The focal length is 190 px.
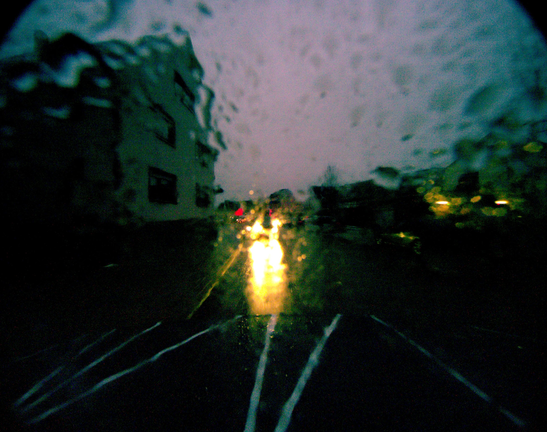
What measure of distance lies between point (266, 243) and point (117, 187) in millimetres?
10230

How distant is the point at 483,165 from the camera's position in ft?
66.9

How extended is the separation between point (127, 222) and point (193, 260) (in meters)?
2.57

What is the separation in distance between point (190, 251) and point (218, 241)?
359 centimetres

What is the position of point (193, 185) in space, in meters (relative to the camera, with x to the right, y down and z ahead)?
(-4.80, -1.90, 11.35)

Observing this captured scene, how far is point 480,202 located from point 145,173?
60.4 ft

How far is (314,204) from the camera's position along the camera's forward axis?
73883mm

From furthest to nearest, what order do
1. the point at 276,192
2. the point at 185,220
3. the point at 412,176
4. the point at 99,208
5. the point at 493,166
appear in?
the point at 276,192 → the point at 412,176 → the point at 493,166 → the point at 185,220 → the point at 99,208

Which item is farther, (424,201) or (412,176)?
(412,176)

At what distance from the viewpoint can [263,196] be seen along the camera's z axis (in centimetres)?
4493

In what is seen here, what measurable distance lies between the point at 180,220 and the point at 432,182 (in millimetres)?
46381

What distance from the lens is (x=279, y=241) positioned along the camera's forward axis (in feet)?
43.4

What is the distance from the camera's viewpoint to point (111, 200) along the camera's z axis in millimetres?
6464

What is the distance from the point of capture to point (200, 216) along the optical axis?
12.2 metres

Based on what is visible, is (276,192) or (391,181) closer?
(391,181)

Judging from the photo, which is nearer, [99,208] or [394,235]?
[99,208]

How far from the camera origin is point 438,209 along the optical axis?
39.1 ft

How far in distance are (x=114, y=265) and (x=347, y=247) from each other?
32.8 feet

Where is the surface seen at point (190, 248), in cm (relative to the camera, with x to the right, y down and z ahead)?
(-423, 154, 962)

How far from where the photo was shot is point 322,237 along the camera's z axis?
1586 cm

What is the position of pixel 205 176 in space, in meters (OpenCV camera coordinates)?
(-4.68, -2.85, 13.07)

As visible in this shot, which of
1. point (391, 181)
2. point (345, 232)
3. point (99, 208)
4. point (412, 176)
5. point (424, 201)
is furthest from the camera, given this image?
point (391, 181)

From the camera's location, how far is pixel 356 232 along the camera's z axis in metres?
17.8
